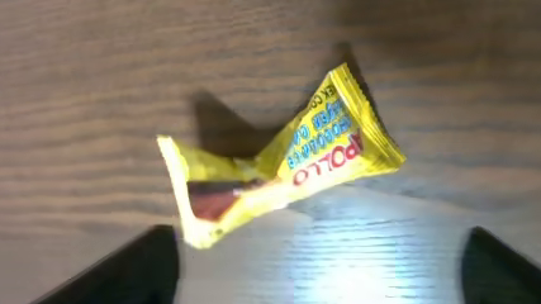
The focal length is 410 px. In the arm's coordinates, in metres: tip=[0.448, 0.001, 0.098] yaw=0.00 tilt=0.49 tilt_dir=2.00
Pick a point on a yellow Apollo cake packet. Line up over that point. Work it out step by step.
Yellow Apollo cake packet: pixel (332, 147)
Where the gripper would land: (356, 178)
Error right in the image: about -0.010 m
Error up in the image: about 0.014 m
Image right, in the arm's axes = (cos(yaw), sin(yaw)) = (cos(0.00), sin(0.00)) = (1.000, 0.000)
Image up, in the arm's axes = (-sin(yaw), cos(yaw)) = (0.000, 1.000)
Move = error right * image right + error up * image up = -0.010 * (1.000, 0.000) + 0.014 * (0.000, 1.000) = (-0.010, 0.014) m
Target = tip + move = (0.448, 0.001) + (-0.010, 0.014) = (0.438, 0.015) m
Length of the move = sqrt((-0.010)^2 + 0.014^2) = 0.017 m
Lined up already (within 0.02 m)? 0.017 < 0.02, so yes
